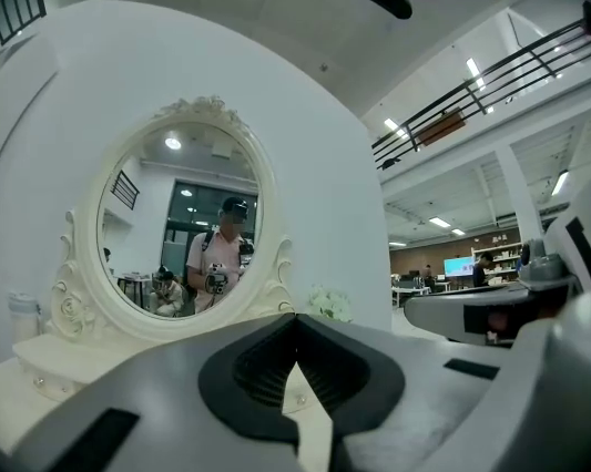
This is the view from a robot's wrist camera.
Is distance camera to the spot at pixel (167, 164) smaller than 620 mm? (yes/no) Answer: yes
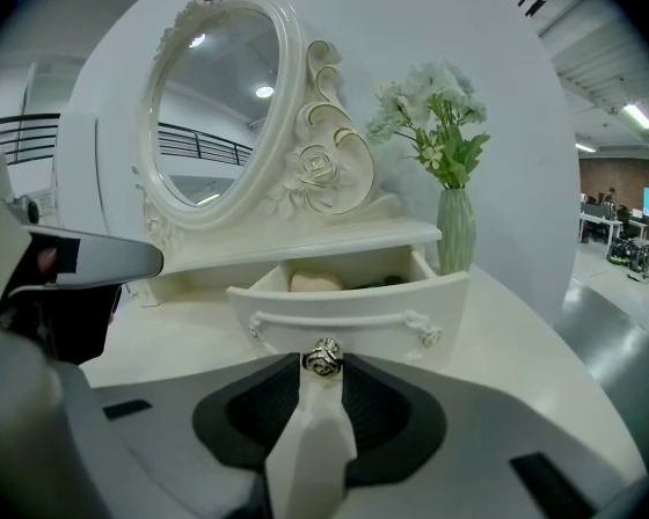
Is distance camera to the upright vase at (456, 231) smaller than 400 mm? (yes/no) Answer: yes
